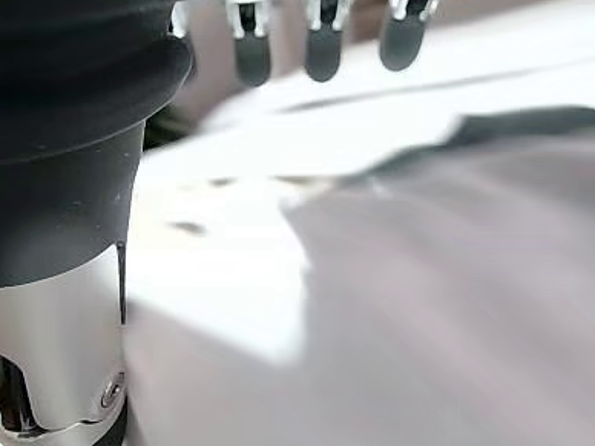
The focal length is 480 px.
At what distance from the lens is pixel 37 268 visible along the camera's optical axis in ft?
0.199

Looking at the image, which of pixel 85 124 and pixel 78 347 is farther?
pixel 78 347

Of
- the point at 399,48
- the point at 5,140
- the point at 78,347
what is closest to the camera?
the point at 5,140

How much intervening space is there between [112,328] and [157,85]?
4.3 centimetres

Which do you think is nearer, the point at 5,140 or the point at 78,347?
the point at 5,140

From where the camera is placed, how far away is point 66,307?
0.219 feet

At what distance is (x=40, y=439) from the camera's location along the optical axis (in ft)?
0.255

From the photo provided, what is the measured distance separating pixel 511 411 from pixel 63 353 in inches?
3.95

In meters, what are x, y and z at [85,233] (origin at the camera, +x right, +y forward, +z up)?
(-0.028, 0.062, -0.001)

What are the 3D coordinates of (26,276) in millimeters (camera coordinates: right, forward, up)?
(-35, 61, -7)

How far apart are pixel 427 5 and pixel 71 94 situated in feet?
0.467

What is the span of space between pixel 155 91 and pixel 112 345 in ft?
0.150

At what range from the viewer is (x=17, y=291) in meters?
0.061

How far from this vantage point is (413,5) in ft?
0.521

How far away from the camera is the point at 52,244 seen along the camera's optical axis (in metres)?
0.060

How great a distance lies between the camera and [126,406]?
0.314ft

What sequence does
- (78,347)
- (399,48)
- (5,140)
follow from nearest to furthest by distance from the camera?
(5,140)
(78,347)
(399,48)

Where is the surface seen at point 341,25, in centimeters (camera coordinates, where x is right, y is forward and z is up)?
(1.6, 17.7, 7.3)

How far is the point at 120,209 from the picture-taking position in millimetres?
65

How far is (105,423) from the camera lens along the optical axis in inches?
3.35

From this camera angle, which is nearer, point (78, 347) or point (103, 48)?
point (103, 48)
